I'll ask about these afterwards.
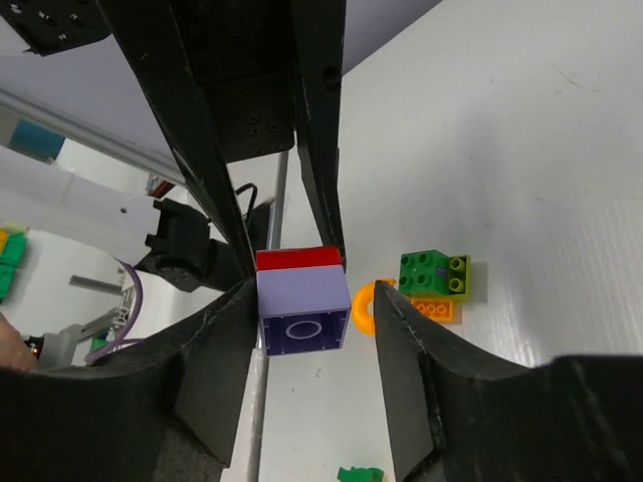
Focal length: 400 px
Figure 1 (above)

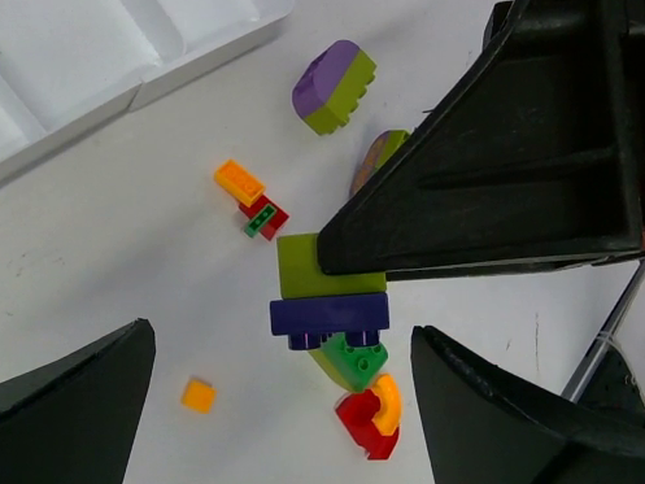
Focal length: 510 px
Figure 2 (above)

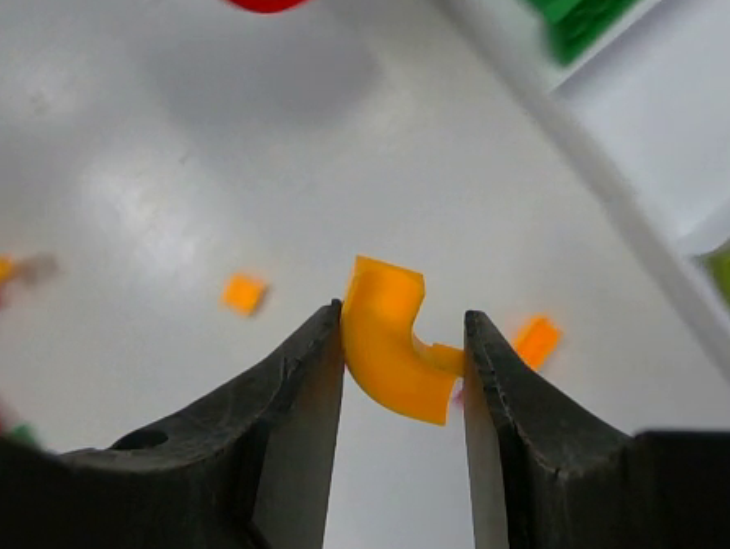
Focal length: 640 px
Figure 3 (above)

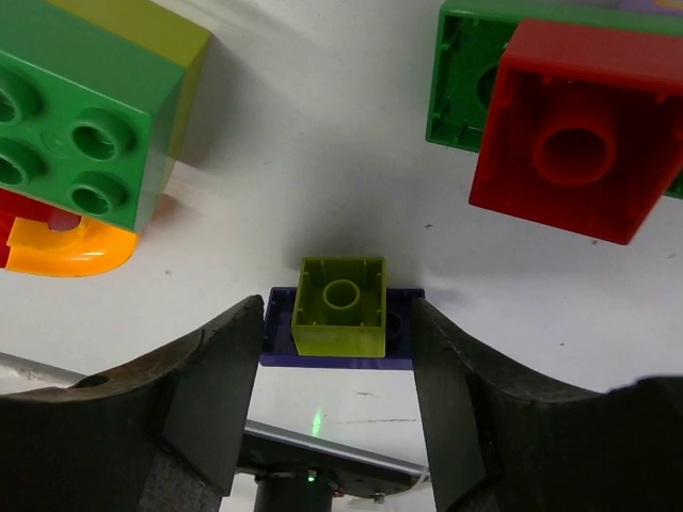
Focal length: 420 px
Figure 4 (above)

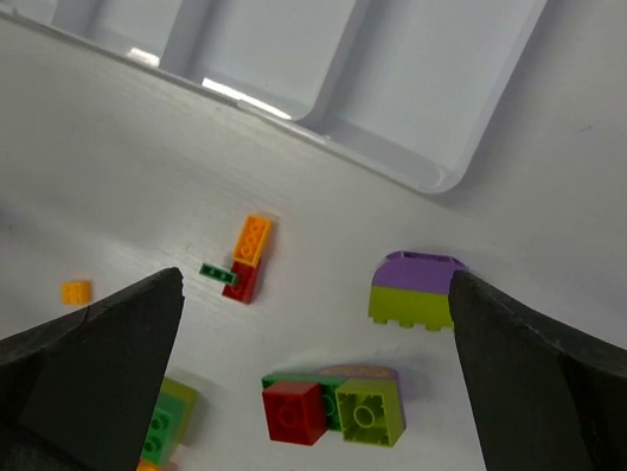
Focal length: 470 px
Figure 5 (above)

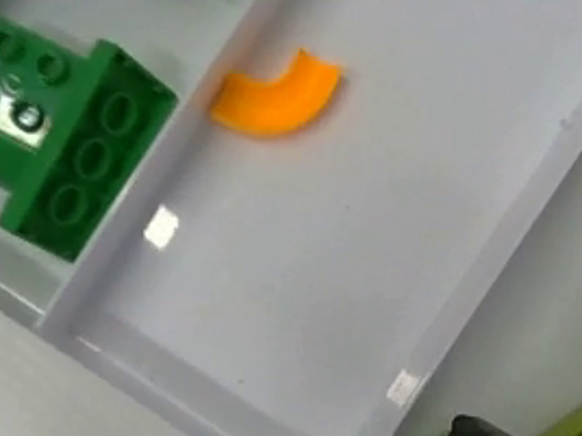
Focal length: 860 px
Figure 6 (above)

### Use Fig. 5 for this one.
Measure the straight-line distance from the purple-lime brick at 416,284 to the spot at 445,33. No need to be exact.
The purple-lime brick at 416,284 and the spot at 445,33 sit about 0.16m from each other.

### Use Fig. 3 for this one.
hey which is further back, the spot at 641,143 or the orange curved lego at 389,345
Between the spot at 641,143 and the orange curved lego at 389,345, the more distant from the lens is the spot at 641,143.

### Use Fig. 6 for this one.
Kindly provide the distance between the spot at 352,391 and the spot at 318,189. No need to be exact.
As the crow flies, the spot at 352,391 to the spot at 318,189 is 0.07m.

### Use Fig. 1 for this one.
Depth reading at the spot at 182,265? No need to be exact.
Measured from the camera, the spot at 182,265 is 0.45m away.

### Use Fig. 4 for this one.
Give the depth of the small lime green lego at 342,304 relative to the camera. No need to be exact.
Along the camera's viewing axis, the small lime green lego at 342,304 is 0.16m out.

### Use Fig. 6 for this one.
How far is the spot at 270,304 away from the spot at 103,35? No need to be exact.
The direct distance between the spot at 270,304 and the spot at 103,35 works out to 0.10m.

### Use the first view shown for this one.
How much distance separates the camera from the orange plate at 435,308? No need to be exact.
The orange plate at 435,308 sits 0.31m from the camera.

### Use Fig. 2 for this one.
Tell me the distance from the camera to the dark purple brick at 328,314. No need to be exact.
The estimated depth of the dark purple brick at 328,314 from the camera is 0.14m.

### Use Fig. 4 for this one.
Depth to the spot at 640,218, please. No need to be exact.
From where the picture was taken, the spot at 640,218 is about 0.07m away.

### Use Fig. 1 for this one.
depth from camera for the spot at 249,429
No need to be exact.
The spot at 249,429 appears at a camera distance of 0.43m.

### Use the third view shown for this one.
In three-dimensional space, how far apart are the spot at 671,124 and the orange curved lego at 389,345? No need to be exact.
Measured point to point, the spot at 671,124 and the orange curved lego at 389,345 are 0.24m apart.

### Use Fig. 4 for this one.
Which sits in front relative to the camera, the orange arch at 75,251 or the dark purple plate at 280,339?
Between the orange arch at 75,251 and the dark purple plate at 280,339, the one more in the foreground is the orange arch.

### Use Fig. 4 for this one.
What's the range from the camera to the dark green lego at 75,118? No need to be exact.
The distance between the lens and the dark green lego at 75,118 is 0.07m.

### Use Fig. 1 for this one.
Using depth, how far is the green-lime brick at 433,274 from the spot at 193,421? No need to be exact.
distance from the green-lime brick at 433,274 to the spot at 193,421 is roughly 0.23m

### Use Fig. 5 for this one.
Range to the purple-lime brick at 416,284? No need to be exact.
The distance from the camera to the purple-lime brick at 416,284 is 0.27m.

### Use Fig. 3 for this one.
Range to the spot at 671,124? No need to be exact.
Measured from the camera, the spot at 671,124 is 0.31m away.

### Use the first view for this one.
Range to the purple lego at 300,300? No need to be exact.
The purple lego at 300,300 lies at roughly 0.14m from the camera.

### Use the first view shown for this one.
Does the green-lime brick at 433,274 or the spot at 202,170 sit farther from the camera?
Seen from the camera, of the green-lime brick at 433,274 and the spot at 202,170 the further one is the green-lime brick at 433,274.

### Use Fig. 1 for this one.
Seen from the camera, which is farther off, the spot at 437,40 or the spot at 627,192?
Out of the spot at 437,40 and the spot at 627,192, the one further from the camera is the spot at 437,40.

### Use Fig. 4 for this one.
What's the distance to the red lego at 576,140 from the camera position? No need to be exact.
Along the camera's viewing axis, the red lego at 576,140 is 0.08m out.

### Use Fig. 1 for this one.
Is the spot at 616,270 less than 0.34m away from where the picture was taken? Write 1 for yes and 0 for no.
1

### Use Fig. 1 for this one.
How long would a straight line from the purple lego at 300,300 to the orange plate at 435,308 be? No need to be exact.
The direct distance between the purple lego at 300,300 and the orange plate at 435,308 works out to 0.20m.

